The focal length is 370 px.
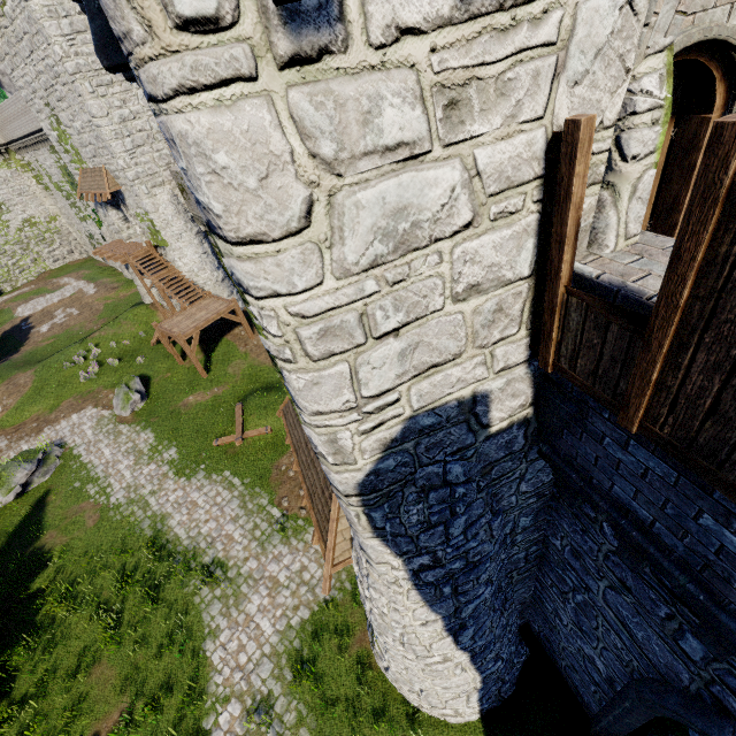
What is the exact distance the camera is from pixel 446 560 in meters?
5.43

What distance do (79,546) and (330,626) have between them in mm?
11669

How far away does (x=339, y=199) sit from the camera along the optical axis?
243 centimetres

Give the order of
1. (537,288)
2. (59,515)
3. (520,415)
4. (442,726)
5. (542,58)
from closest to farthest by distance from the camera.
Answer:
(542,58), (537,288), (520,415), (442,726), (59,515)

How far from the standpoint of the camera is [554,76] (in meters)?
2.53

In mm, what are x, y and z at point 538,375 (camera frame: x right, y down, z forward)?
(1999, 88, 4309)

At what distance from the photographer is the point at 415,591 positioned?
228 inches

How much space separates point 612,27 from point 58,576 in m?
21.2

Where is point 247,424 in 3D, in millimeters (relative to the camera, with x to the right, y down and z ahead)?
(-6067, 2874, 18578)

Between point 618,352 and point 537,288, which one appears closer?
point 618,352

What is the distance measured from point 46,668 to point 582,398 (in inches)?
705

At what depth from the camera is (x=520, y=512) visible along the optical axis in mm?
6191

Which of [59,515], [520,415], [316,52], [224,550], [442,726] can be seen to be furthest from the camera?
[59,515]

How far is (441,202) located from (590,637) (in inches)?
336

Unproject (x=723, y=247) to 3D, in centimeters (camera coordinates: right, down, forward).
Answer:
(193, -65, 200)

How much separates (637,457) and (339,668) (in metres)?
10.9

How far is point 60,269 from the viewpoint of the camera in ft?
149

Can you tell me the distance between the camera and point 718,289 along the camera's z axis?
6.91 ft

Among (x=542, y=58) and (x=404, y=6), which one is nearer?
(x=404, y=6)

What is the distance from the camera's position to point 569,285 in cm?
320

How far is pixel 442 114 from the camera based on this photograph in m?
2.39

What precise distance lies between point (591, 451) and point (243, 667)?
12.2 m

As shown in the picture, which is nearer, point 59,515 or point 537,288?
point 537,288
